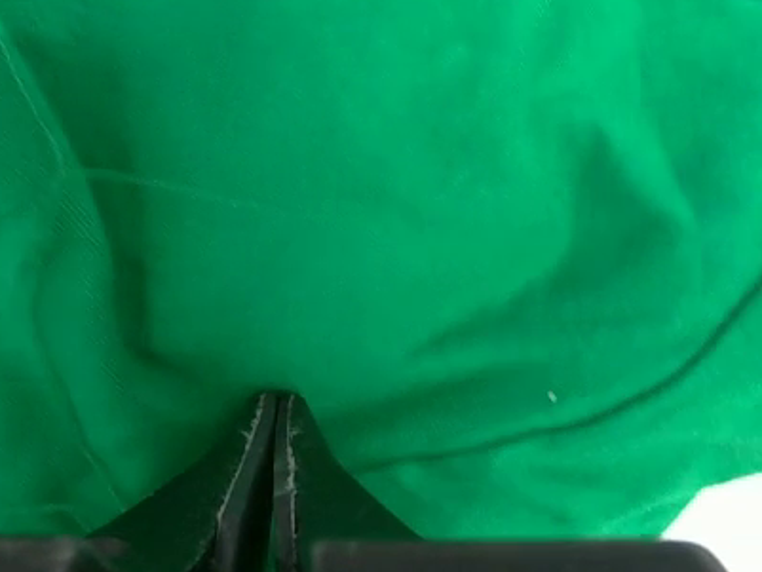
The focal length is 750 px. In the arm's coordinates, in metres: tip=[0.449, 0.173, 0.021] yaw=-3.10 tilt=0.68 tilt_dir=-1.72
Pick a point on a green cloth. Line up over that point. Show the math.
Green cloth: pixel (506, 160)
Spot straight below the gripper: (274, 412)
Offset right in the image ≈ 0.044 m
Offset up in the image ≈ 0.051 m
Image right, in the arm's axes = (cos(yaw), sin(yaw)) = (cos(-3.10), sin(-3.10)) = (-0.999, -0.042)
Image up, in the arm's axes = (-sin(yaw), cos(yaw)) = (0.042, -0.999)
Move = offset right × image right + offset up × image up = 0.044 × (-0.999, -0.042) + 0.051 × (0.042, -0.999) = (-0.042, -0.053) m
New position = tip + move = (0.449, 0.173) + (-0.042, -0.053) = (0.407, 0.120) m
Length of the move = √((-0.042)² + (-0.053)²) = 0.068 m
Already lined up (within 0.02 m)? 0.068 ≥ 0.02, so no
